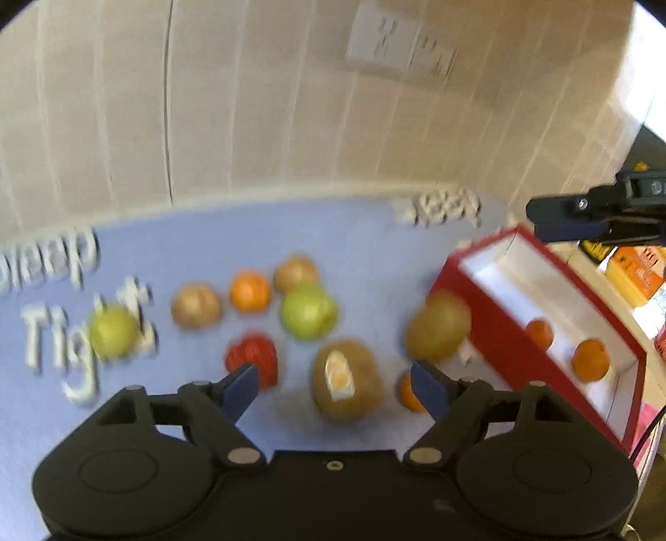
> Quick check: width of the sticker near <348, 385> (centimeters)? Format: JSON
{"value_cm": 1.9}
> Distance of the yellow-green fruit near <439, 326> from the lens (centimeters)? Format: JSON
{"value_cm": 24.4}
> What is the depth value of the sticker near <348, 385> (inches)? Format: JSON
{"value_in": 8.2}
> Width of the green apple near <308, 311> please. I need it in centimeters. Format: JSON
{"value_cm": 5.0}
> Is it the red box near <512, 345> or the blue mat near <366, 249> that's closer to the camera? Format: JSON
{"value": "red box"}
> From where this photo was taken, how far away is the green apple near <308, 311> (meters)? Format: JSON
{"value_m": 0.259}
